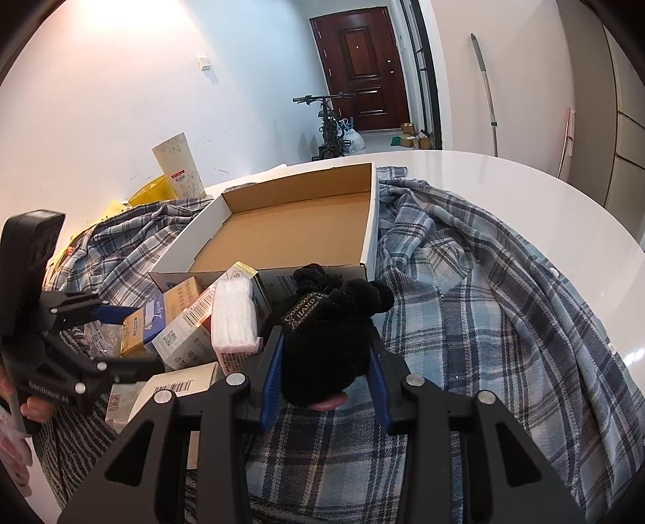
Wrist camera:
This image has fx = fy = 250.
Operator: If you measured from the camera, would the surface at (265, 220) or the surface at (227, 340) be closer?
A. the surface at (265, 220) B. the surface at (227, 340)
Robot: B
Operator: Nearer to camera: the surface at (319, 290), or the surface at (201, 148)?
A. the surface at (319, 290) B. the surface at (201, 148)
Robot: A
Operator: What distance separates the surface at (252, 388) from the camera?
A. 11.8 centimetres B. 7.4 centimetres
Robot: B
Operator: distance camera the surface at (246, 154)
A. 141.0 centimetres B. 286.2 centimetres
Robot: A
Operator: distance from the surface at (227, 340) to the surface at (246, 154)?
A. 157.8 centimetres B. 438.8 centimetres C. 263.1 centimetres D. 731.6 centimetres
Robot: A
